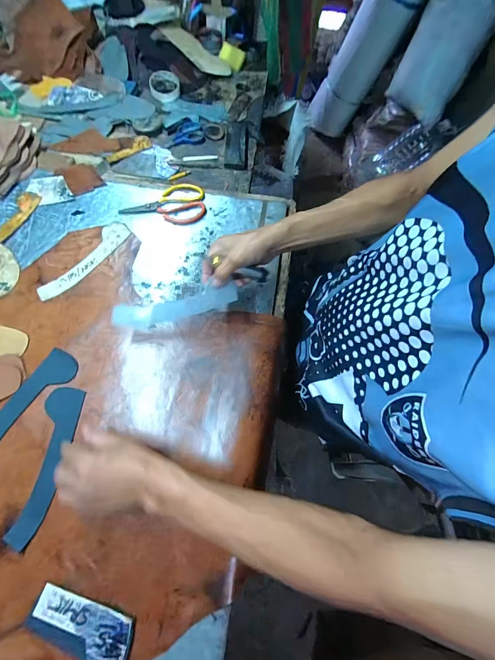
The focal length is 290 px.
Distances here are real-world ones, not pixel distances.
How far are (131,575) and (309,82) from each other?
2.518 metres

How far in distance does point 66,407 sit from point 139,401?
0.375 feet

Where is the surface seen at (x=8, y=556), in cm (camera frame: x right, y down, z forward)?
(-32.0, 29.6, 42.1)

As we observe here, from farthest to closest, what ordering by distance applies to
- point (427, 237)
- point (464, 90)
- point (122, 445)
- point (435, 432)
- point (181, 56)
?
point (464, 90)
point (181, 56)
point (122, 445)
point (427, 237)
point (435, 432)

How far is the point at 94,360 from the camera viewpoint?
0.502 meters

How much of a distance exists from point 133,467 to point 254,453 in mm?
184

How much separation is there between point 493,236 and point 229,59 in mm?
995

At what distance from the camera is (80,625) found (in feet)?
1.302

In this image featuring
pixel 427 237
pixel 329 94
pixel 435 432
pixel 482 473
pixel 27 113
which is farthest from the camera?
pixel 329 94

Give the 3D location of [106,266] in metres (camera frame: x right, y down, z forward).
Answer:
(-0.276, -0.130, 0.553)

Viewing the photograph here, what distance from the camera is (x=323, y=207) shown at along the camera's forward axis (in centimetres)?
42.5

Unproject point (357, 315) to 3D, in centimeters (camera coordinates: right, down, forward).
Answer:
(12.9, -2.1, 35.2)

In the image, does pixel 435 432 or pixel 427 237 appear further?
pixel 427 237

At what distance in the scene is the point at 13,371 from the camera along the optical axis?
0.480m

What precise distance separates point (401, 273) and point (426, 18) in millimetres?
1681

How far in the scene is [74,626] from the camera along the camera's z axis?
396mm

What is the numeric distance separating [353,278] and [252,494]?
298mm

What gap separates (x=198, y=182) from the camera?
65.4cm

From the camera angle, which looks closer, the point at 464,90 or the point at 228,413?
the point at 228,413

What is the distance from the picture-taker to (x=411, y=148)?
55.49 inches

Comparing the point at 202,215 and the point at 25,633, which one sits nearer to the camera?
the point at 25,633

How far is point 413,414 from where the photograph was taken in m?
0.266

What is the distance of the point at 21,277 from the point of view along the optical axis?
53.7cm
